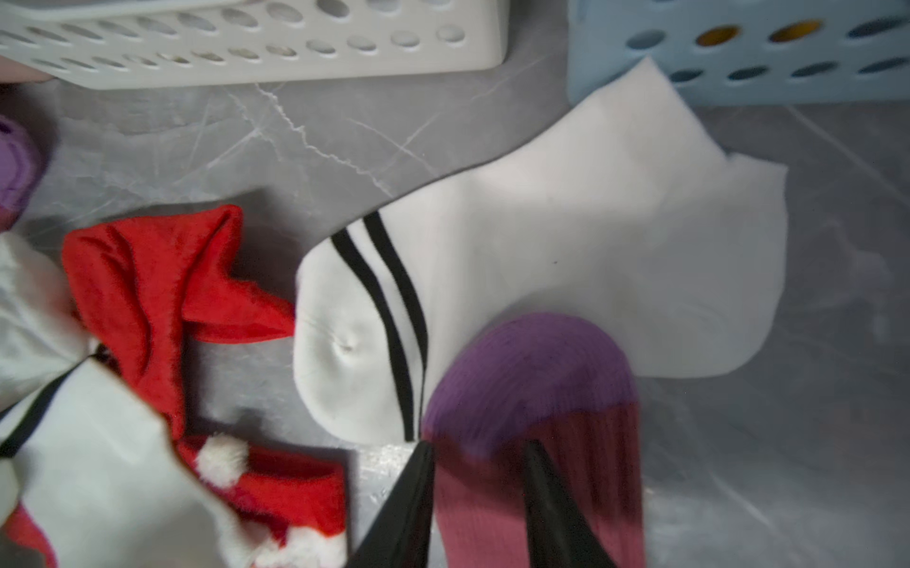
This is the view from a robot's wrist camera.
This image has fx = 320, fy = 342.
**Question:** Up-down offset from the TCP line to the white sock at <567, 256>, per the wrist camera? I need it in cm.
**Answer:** 4.4 centimeters up

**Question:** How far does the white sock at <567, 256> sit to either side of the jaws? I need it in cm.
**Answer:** 3.3 centimeters right

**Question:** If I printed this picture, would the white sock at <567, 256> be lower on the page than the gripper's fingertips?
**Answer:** no

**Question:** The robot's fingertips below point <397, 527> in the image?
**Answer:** no

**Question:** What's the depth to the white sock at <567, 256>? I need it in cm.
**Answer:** approx. 11.2 centimeters

